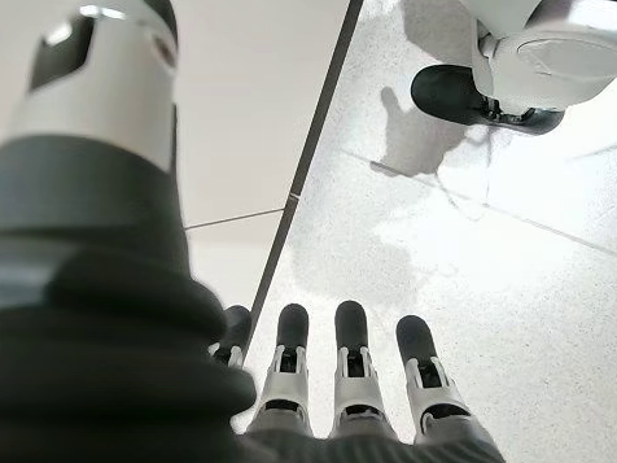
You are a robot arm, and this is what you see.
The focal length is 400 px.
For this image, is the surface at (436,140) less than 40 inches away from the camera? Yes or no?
yes

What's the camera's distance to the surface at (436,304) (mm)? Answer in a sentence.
The surface at (436,304) appears at a camera distance of 609 millimetres.

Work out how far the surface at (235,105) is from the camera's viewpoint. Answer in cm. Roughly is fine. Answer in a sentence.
Looking through the camera, the surface at (235,105) is about 40 centimetres away.

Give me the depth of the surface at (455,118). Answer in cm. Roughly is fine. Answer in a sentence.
The surface at (455,118) has a depth from the camera of 54 centimetres.

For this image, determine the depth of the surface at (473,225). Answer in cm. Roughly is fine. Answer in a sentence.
The distance from the camera to the surface at (473,225) is 57 centimetres.

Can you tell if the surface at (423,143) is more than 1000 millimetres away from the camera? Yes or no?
no

